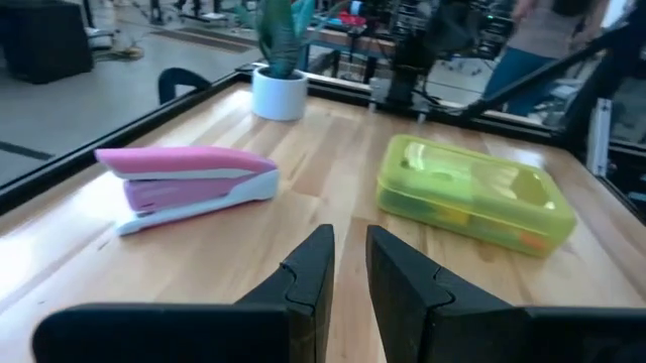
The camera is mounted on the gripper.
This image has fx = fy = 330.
Quick sanity check: is the case at 469,192 closer than 150 mm to the end effector tips? (Y/N)
N

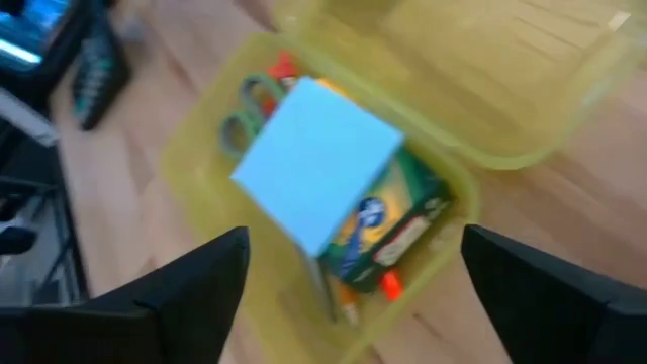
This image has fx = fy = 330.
Quick sanity check: is the stationery pack at 389,228 closer than 40 mm to the end effector tips? (Y/N)
N

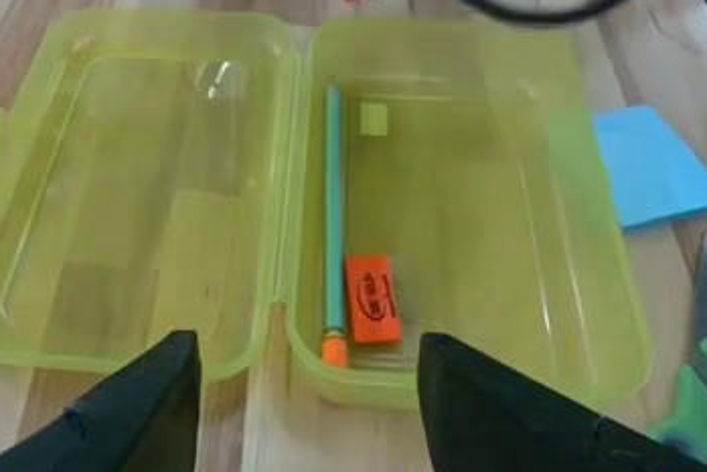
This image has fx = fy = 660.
Quick sanity check: is the case at 298,207 closer than 100 mm to the end effector tips? (Y/N)
N

